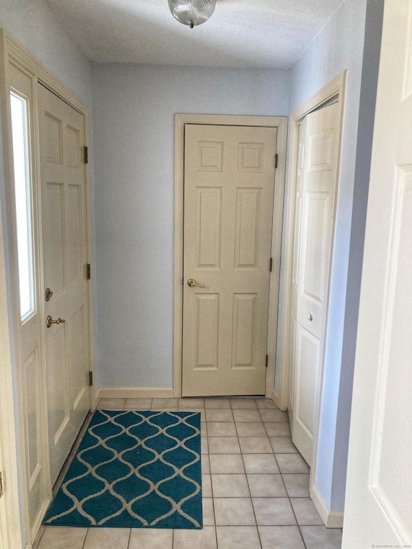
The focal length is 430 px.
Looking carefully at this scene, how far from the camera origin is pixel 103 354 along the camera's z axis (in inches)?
132

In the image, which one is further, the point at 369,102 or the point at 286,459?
the point at 286,459

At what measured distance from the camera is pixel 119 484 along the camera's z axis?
237 cm

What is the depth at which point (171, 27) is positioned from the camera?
7.71 feet

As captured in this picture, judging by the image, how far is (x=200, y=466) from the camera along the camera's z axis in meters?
2.57

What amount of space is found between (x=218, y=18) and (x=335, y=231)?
49.9 inches

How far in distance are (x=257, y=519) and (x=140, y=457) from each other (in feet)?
2.68

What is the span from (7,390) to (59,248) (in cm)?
94

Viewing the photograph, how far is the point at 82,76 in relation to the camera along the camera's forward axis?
2783mm

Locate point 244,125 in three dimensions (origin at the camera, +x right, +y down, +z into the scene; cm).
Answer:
(28, -108, 313)

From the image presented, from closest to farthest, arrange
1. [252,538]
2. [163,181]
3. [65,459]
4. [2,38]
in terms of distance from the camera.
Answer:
1. [2,38]
2. [252,538]
3. [65,459]
4. [163,181]

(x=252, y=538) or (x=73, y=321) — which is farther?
(x=73, y=321)

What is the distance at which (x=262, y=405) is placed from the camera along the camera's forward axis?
3.35 metres

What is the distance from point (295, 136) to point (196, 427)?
2.14m

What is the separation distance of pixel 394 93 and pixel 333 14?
1.75 metres

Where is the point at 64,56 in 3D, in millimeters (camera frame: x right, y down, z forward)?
(-785, -1207, 2377)

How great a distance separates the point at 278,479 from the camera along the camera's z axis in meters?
2.46

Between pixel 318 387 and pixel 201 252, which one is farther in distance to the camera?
pixel 201 252

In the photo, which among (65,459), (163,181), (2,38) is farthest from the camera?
(163,181)

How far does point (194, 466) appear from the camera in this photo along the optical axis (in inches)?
101

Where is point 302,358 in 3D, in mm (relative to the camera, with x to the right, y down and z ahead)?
(599, 517, 2656)

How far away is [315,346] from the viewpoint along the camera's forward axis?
2447 mm

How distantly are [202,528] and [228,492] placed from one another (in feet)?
1.01
